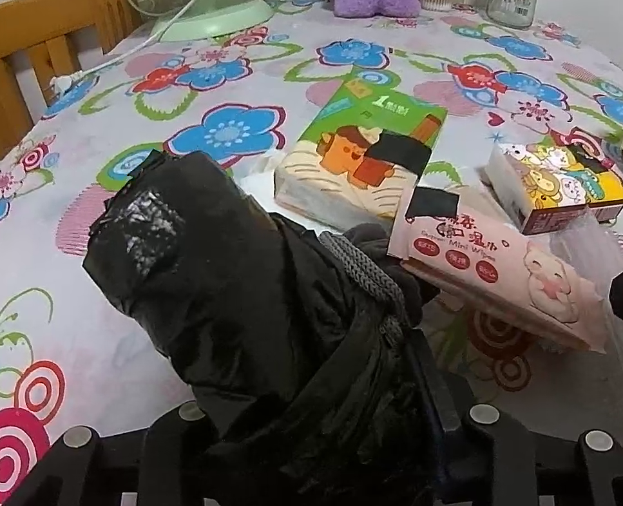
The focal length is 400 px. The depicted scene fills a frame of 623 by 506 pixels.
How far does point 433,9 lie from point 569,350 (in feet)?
1.817

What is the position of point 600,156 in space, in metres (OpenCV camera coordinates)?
(0.213, -0.070, 0.231)

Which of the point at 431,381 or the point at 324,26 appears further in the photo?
the point at 324,26

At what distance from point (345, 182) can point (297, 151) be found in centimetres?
2.3

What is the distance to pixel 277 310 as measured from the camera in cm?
8.3

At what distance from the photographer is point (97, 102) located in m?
0.321

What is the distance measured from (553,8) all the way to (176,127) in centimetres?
71.7

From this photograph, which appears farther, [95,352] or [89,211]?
[89,211]

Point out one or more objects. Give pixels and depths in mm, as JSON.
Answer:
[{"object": "black roll", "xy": [228, 274], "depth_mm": 81}]

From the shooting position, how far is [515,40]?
1.357 ft

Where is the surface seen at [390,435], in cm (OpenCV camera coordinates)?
(1.7, 4.2, 8.3)

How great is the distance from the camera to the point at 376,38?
39.1 cm

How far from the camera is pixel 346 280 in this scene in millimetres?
95

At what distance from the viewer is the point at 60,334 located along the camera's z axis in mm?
156

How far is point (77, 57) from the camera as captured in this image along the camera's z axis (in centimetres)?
57.2

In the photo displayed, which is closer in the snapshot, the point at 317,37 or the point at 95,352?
the point at 95,352

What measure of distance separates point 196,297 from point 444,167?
0.189 metres

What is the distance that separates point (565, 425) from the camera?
0.384 feet
